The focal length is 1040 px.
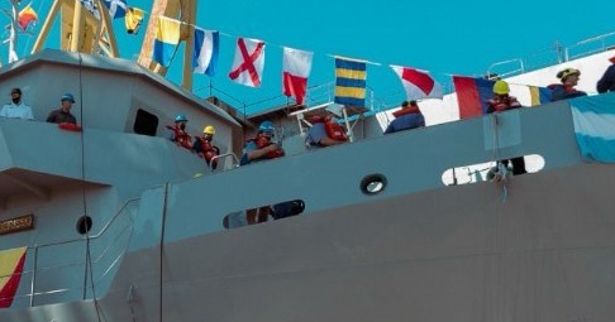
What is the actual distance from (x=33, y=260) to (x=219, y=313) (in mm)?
3130

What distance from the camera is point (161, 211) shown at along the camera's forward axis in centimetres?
1134

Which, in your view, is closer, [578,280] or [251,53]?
[578,280]

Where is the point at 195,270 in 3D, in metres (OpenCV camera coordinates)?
(-1.18, 1.15, 10.90)

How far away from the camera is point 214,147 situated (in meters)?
14.9

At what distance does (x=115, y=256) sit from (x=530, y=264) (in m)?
4.64

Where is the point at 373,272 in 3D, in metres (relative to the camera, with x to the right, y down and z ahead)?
(0.62, 1.07, 10.25)

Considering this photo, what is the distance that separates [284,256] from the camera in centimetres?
1057

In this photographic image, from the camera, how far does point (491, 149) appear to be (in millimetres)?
10141

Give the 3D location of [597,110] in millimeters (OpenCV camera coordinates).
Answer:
(2610, -470, 9940)

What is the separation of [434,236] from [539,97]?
319 cm

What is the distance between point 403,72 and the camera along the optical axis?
40.9ft

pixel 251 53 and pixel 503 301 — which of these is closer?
pixel 503 301

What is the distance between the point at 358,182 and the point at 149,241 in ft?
7.91

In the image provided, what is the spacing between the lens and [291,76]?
45.0 ft

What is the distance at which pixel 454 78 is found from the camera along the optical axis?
11833 mm

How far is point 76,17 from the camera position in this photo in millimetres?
17092

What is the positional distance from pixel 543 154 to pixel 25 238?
22.1ft

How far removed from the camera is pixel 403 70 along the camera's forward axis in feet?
40.9

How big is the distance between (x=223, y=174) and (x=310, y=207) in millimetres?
1164

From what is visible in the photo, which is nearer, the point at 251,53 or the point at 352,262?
the point at 352,262
